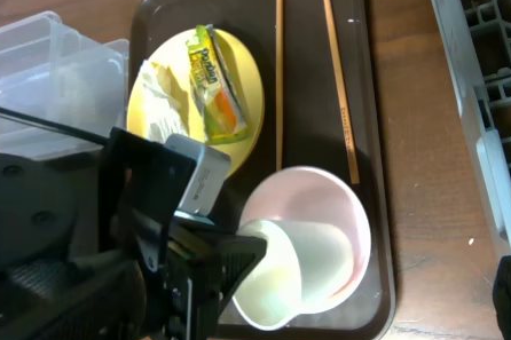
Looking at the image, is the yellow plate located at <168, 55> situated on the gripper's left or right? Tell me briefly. Left, as far as I can tell.
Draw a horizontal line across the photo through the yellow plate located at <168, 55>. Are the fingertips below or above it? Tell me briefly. The fingertips appear below the yellow plate located at <168, 55> in the photo.
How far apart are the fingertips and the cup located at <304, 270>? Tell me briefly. Around 6.4 in to the cup located at <304, 270>.
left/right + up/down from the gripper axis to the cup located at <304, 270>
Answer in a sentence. You'd move 0.2 in left and 4.1 in down.
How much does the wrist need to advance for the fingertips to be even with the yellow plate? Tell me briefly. 14.5 in more.
